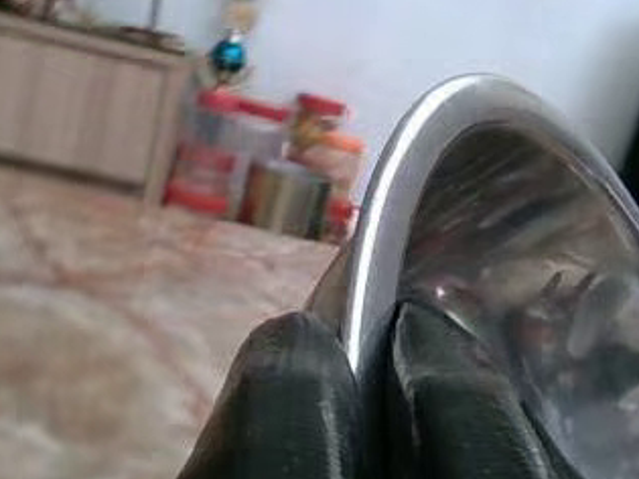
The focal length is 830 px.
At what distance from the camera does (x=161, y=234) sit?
786mm

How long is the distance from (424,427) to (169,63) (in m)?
0.974

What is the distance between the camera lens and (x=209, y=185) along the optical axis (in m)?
1.314

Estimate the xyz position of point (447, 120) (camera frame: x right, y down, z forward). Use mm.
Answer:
(19, -18, 125)

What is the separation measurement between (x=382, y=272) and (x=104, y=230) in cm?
69.4

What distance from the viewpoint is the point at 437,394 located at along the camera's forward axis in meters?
0.072

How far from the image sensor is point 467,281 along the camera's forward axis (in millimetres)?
179

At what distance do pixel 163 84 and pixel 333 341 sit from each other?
3.158 feet

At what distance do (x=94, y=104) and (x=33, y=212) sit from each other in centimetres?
28.3

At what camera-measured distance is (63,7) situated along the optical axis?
1199 millimetres

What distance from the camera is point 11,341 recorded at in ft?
1.549

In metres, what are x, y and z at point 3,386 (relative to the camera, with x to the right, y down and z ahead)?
(-0.165, 0.077, 0.416)

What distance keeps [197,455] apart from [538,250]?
0.133 m

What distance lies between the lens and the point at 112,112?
3.289 feet

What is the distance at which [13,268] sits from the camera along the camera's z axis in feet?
1.958

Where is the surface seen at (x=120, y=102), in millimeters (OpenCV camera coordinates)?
(-243, -165, 1000)

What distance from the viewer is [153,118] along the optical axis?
39.82 inches

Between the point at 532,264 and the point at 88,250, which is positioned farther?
the point at 88,250

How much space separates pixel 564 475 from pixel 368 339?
0.090ft

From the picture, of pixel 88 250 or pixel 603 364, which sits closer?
pixel 603 364
